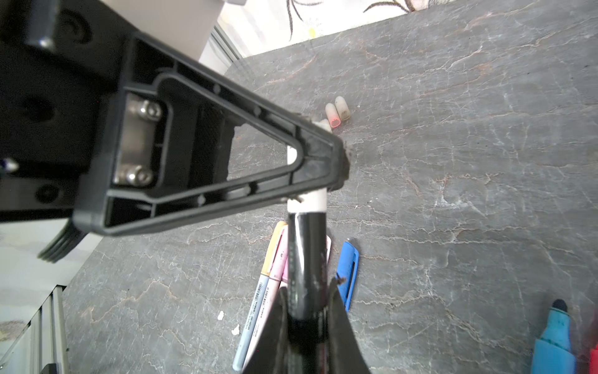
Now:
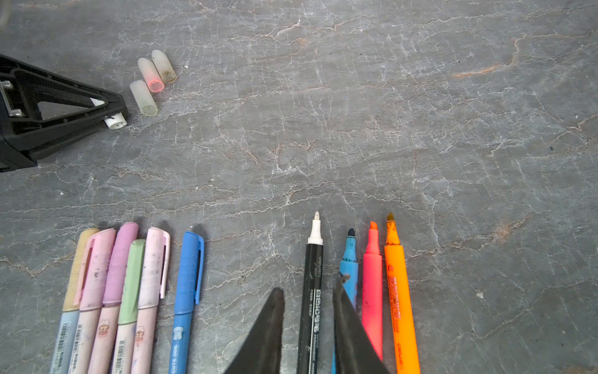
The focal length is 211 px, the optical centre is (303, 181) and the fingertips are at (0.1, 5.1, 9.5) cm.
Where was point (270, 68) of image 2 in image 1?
[440, 99]
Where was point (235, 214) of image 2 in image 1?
[390, 238]
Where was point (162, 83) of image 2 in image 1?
[340, 120]
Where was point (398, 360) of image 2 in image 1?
out of view
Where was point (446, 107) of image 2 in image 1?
out of view
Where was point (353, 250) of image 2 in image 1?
[565, 333]
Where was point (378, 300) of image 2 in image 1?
out of view
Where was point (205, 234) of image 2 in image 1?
[359, 249]
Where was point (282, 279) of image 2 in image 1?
[439, 327]
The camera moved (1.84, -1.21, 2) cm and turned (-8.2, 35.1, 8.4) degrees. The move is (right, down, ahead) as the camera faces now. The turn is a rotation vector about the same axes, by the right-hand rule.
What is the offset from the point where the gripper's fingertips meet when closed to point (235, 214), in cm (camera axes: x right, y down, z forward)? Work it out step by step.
Match in image 1: (390, 238)
Lens distortion: small
Without the rotation = (390, 238) rotated by (8.2, -35.1, -8.4) degrees = (260, 201)
Parallax in x = 260 − 235 = 25 px
Pixels from centre = 260 − 303 = -43 px
Depth = (focal length × move right − pixels from centre × move ahead) ÷ parallax = (211 × 1.84 − (-43) × 2) ÷ 25 = (388.24 − (-86)) ÷ 25 = 474.24 ÷ 25 = 19.0 cm
Right of the camera ≈ -6.1 cm
Down from the camera ≈ 2.8 cm
Offset = (right, down, depth) − fingertips = (-6.1, 2.8, 19.0) − (0.1, 5.1, 9.5) = (-6.2, -2.3, 9.5) cm
Between the fingers? no
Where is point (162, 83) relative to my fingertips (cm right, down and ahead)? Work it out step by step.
Match in image 1: (340, 120)
Lens distortion: small
Without the rotation = (340, 120) rotated by (8.2, -35.1, -8.4) degrees = (188, 81)
Parallax in x = 188 − 162 = 26 px
Pixels from centre = 188 − 303 = -115 px
Depth = (focal length × move right − pixels from centre × move ahead) ÷ parallax = (211 × 1.84 − (-115) × 2) ÷ 26 = (388.24 − (-230)) ÷ 26 = 618.24 ÷ 26 = 23.8 cm
Right of the camera ≈ -16.0 cm
Down from the camera ≈ -10.4 cm
Offset = (right, down, depth) − fingertips = (-16.0, -10.4, 23.8) − (0.1, 5.1, 9.5) = (-16.1, -15.5, 14.3) cm
Between the fingers? no
